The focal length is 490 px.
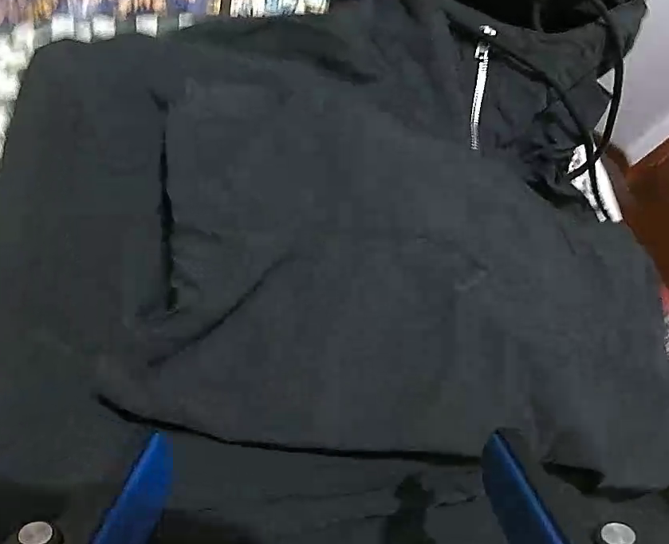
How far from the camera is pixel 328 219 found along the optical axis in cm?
19.1

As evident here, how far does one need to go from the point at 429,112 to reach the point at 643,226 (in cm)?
206.3

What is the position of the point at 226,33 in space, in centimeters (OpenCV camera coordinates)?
(-5.6, -12.6, 23.2)

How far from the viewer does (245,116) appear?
20.0cm

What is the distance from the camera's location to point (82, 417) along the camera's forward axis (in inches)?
4.74

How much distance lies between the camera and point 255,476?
12.9 cm

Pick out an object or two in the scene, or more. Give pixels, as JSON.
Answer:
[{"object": "black hooded jacket", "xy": [343, 241]}]

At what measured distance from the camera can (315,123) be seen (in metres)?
0.210

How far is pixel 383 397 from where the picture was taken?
0.161 meters

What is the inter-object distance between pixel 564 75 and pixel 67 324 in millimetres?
344

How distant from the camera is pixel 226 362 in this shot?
5.79 inches

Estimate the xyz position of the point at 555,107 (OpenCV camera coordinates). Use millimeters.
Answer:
(161, -122, 318)

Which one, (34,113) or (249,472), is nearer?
(249,472)

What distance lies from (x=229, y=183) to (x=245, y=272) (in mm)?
37

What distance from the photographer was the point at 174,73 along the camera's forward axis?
0.694 feet

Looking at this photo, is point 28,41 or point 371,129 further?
point 28,41

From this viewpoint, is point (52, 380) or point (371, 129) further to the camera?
point (371, 129)
